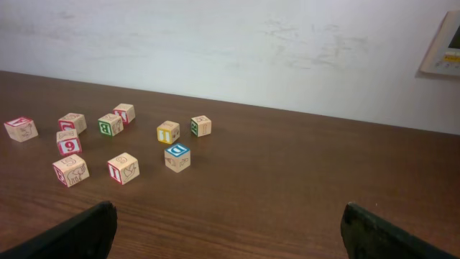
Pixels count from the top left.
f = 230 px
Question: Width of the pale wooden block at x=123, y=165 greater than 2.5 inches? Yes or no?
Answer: No.

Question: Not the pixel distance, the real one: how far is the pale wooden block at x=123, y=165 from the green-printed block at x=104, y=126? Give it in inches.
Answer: 5.8

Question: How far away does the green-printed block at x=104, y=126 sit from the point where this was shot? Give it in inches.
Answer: 17.3

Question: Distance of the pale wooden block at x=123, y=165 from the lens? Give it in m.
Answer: 0.333

